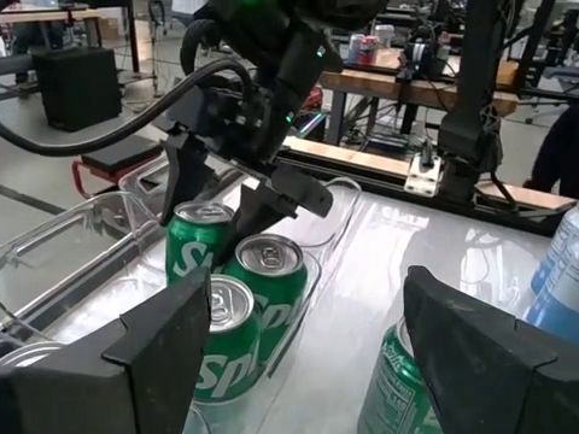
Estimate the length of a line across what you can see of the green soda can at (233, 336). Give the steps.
True size ≈ 8.1 cm
Edge pixels: (224, 400), (241, 282)
Size in pixels = √((241 − 224)² + (400 − 282)²) = 119 px
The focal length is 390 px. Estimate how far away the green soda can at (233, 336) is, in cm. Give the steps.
Distance from the camera = focal length × true size / size in pixels = 390 × 8.1 / 119 = 26.5 cm
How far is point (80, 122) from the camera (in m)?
3.257
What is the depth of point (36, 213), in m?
2.163
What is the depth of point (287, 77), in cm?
29.8
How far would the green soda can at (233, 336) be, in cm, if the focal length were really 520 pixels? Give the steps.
Distance from the camera = focal length × true size / size in pixels = 520 × 8.1 / 119 = 35.4 cm
